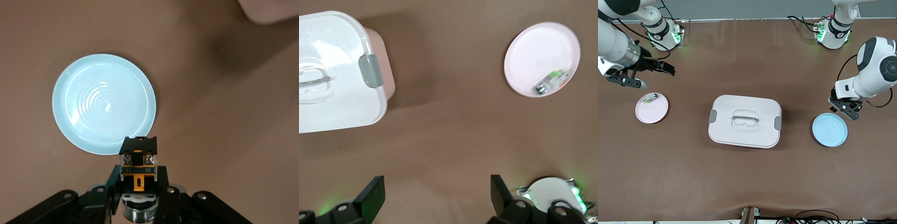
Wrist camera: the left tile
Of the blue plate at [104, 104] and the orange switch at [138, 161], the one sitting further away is the blue plate.
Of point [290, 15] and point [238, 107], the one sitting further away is point [238, 107].
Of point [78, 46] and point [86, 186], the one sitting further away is point [86, 186].
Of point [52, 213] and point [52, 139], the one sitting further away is point [52, 139].
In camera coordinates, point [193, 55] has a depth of 33.7 centimeters.
